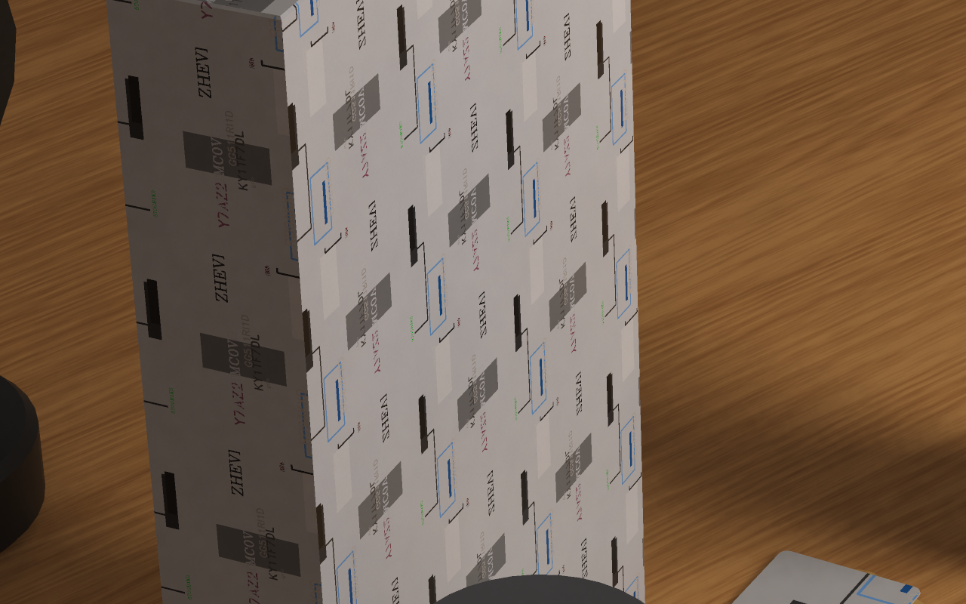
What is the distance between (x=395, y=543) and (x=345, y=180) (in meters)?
0.131

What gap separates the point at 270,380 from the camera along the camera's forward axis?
46.17 inches

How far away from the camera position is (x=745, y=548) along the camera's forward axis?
1.473m

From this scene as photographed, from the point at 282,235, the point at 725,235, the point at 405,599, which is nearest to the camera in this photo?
the point at 282,235

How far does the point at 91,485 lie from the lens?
5.004ft

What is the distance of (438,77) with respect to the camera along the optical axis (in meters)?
1.205

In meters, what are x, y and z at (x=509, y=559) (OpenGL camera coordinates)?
(0.008, -0.081, -1.322)

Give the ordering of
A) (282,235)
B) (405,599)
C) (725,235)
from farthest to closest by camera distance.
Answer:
(725,235), (405,599), (282,235)

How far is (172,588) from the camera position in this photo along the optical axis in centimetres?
122.8

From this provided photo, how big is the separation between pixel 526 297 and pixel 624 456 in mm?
117

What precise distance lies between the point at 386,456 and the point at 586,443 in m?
0.151

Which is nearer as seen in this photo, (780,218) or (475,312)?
(475,312)

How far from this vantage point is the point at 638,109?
5.777 feet

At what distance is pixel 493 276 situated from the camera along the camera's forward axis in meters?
1.268

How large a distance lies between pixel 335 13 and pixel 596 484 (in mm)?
285

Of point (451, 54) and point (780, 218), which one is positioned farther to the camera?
point (780, 218)

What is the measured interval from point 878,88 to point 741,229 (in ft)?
0.437

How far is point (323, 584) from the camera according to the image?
3.943ft

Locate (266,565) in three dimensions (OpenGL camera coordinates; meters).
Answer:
(-0.062, -0.076, -1.207)

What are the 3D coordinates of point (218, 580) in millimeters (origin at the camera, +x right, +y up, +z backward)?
(-76, -80, -1218)

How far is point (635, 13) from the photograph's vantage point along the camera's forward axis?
1.839 meters

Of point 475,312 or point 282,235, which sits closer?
point 282,235

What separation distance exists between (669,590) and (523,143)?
0.241m
